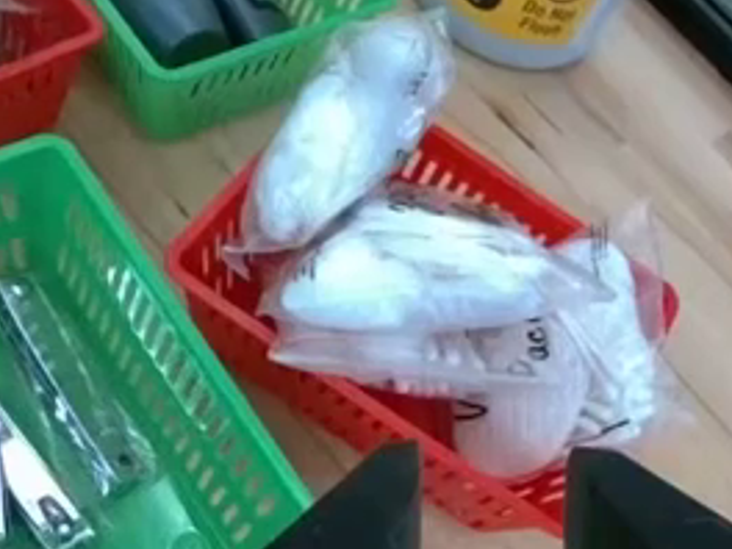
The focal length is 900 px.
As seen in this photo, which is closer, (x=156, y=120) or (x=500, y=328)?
(x=500, y=328)

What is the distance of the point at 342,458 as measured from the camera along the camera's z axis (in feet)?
1.053

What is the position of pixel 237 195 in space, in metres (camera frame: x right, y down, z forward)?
(-0.041, -0.025, 0.297)

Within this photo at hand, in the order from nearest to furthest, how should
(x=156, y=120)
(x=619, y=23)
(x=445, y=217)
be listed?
(x=445, y=217)
(x=156, y=120)
(x=619, y=23)

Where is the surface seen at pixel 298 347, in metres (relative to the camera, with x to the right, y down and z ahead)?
(-0.019, 0.022, 0.264)

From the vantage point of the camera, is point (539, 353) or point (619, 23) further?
point (619, 23)

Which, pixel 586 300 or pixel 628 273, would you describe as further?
pixel 628 273

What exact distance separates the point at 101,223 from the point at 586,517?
21.8 centimetres

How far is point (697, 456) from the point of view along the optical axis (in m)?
0.366

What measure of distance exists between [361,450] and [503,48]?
219mm

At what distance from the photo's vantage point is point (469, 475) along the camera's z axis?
0.895ft

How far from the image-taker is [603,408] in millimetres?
280

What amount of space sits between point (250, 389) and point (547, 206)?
126mm

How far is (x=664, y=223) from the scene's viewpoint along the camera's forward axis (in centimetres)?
42.8

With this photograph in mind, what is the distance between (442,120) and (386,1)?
73mm

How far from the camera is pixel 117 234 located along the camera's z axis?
0.275m

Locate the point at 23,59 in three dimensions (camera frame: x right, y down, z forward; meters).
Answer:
(-0.110, -0.069, 0.299)

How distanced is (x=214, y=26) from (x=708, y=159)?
26.1 centimetres

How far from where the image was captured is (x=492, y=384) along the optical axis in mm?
287

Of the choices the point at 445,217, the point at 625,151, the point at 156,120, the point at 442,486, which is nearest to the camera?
the point at 445,217

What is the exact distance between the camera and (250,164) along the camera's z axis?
0.997 feet

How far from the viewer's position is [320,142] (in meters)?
0.278

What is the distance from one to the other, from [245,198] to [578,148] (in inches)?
7.88
